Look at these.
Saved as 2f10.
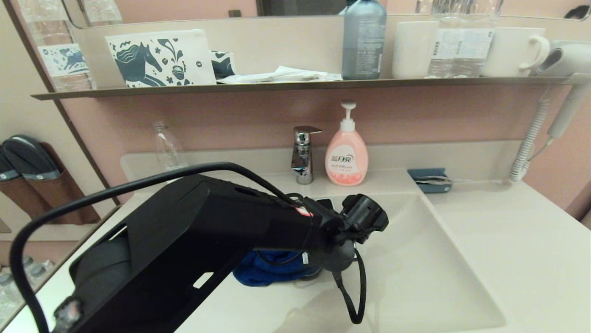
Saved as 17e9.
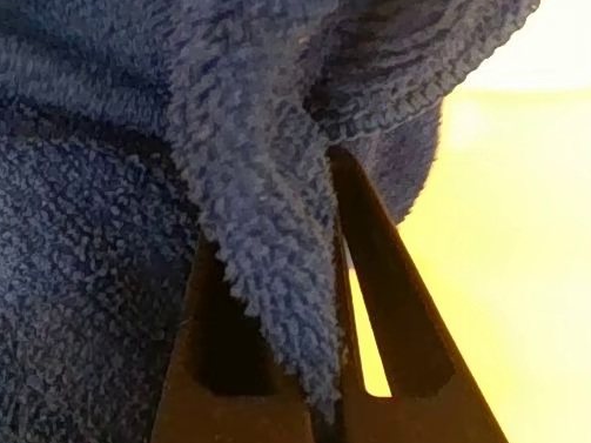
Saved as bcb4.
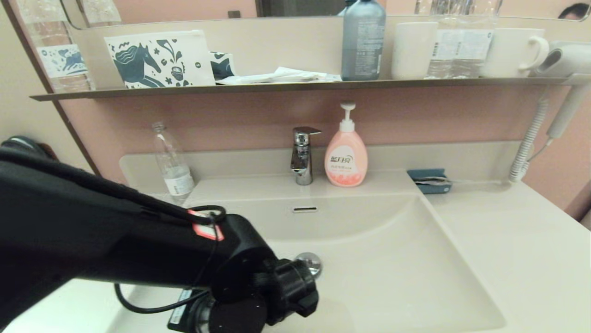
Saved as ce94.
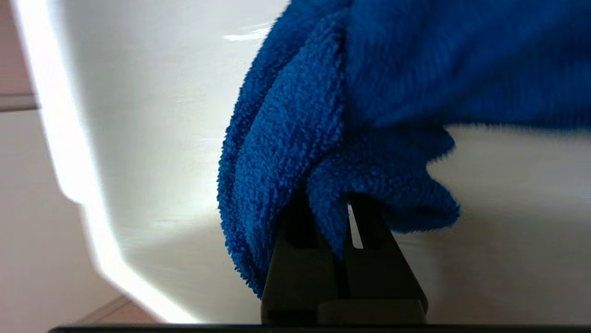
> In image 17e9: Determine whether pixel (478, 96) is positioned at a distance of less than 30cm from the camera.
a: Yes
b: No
a
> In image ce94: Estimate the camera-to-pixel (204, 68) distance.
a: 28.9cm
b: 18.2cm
b
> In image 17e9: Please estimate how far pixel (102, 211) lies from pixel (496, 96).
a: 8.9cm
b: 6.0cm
a
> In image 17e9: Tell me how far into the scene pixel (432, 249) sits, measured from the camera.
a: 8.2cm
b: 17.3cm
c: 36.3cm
b
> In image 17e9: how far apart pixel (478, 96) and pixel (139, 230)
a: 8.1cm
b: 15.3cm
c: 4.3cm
a
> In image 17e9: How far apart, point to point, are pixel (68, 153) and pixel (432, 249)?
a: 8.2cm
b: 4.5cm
a
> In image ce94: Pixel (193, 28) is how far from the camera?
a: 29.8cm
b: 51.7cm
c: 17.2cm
c
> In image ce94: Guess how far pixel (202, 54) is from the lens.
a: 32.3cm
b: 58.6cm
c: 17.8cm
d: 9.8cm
c
